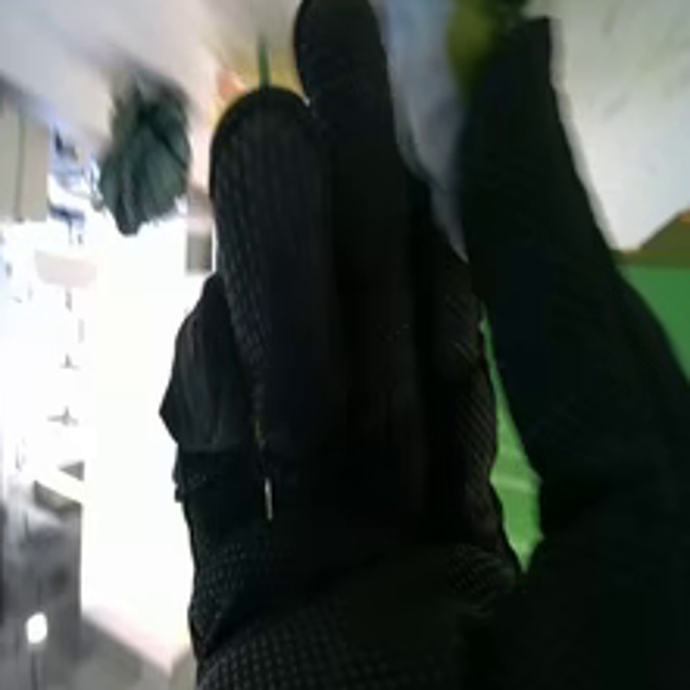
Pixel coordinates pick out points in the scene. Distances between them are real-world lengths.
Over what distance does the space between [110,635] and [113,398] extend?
1.061 meters

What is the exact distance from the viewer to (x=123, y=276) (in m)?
2.763

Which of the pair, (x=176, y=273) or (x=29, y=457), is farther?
(x=29, y=457)

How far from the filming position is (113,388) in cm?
279.8

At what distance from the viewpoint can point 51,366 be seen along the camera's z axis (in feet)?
11.574

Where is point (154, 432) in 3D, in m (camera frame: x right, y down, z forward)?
(-1.454, 0.375, 2.701)

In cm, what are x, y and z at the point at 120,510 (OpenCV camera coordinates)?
(-177.4, 73.5, 279.0)

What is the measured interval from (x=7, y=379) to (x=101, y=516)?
1358 mm

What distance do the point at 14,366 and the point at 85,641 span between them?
1.592 m

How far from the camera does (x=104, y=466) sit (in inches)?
111.38

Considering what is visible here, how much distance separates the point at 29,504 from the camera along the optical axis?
364.8cm

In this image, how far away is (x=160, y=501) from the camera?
105.83 inches

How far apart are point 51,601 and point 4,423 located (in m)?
1.079

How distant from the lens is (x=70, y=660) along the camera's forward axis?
9.283 ft

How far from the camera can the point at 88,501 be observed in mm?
2877

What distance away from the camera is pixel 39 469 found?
11.876 ft

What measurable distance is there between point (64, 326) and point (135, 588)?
1833 millimetres

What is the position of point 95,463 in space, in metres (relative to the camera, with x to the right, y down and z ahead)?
(-2.018, 0.539, 2.856)

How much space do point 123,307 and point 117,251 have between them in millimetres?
256
